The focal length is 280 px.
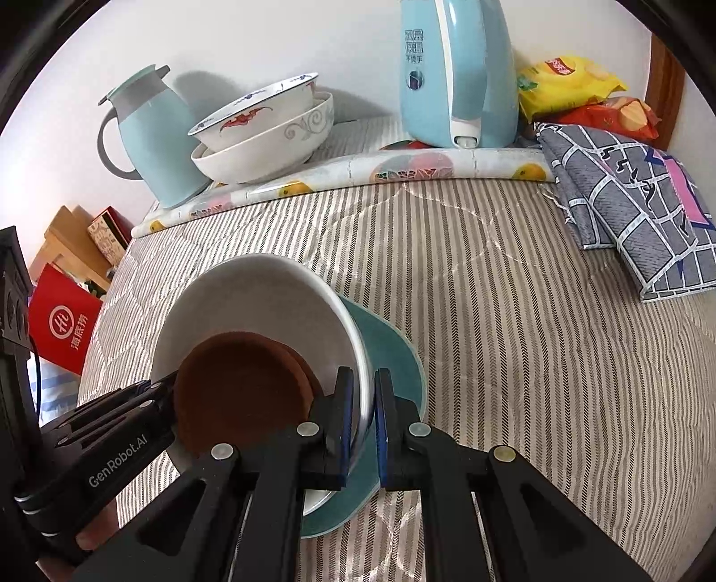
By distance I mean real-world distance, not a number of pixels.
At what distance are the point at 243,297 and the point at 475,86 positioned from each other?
0.232 m

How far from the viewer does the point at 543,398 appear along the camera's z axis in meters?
0.146

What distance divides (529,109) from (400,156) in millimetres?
192

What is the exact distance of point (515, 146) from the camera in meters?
0.248

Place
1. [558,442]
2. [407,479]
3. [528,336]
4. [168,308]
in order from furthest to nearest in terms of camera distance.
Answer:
[168,308] > [528,336] > [558,442] > [407,479]

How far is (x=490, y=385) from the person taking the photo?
15.9cm

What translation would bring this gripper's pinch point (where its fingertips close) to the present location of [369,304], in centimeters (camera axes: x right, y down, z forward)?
(0.3, -3.7, 7.6)

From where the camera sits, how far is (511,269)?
19.4 centimetres

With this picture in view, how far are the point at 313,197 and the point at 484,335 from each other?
21.9 cm

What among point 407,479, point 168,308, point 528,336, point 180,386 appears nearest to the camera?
point 407,479

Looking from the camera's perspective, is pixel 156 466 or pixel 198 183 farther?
pixel 198 183

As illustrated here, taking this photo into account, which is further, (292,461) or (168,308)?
(168,308)

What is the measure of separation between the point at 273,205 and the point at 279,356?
0.737 ft

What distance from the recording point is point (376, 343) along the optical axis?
0.483ft

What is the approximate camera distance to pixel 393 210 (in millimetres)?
246

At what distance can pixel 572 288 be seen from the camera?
6.90 inches

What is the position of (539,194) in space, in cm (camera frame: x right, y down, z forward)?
(18.0, -11.3, 22.4)

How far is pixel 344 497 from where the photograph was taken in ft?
0.375

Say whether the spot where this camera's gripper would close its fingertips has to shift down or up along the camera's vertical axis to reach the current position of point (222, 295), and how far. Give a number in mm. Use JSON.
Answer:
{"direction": "up", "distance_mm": 42}

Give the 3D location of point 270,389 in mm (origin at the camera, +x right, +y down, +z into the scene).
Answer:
(-45, 41, 125)

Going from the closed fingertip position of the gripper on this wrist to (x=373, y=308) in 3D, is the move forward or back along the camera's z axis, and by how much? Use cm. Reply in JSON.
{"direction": "forward", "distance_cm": 7.3}

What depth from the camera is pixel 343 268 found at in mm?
226

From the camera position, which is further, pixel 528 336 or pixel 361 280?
pixel 361 280

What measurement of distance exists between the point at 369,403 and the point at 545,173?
10.83 inches

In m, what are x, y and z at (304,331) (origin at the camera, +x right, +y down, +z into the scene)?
(-0.030, 0.013, 0.137)

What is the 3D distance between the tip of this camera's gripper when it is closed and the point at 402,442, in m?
0.056

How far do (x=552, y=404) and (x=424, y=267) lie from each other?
0.462 ft
